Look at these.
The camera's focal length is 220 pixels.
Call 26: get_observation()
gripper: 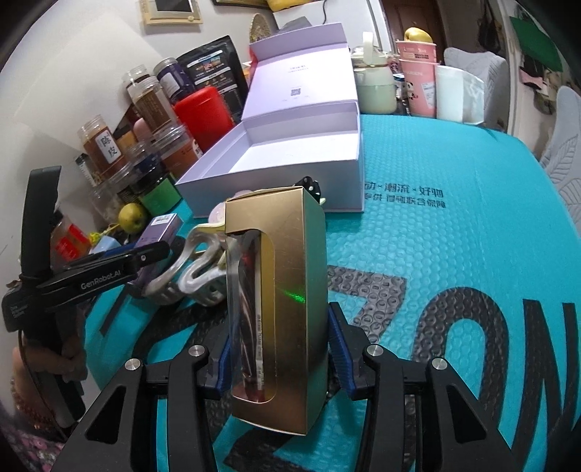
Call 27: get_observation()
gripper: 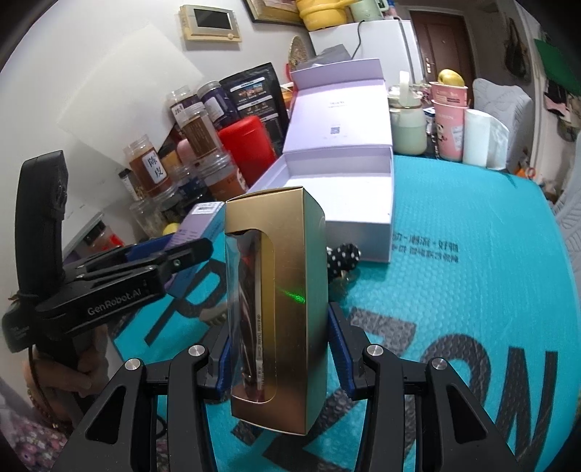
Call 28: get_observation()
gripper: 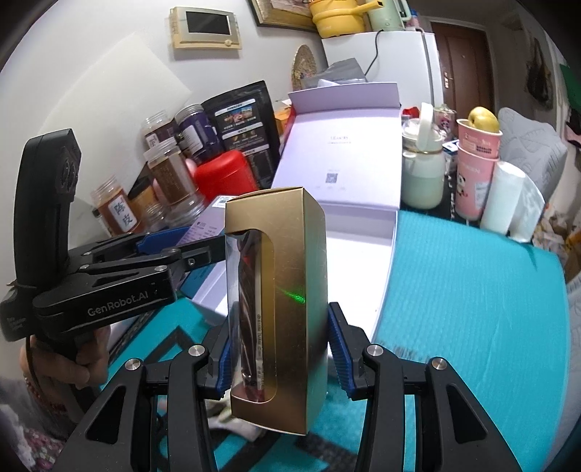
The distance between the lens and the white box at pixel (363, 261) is thirty-one centimetres.
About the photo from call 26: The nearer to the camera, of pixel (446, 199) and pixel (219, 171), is pixel (446, 199).
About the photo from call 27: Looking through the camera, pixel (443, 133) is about thirty-four centimetres away.
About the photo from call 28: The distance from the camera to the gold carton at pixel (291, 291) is nine centimetres.
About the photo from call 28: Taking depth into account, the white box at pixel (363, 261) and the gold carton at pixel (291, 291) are twenty-five centimetres apart.
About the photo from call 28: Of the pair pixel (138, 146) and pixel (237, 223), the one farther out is pixel (138, 146).
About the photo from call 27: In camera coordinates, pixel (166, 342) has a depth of twenty-five centimetres.
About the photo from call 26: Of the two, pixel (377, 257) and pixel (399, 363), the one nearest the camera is pixel (399, 363).
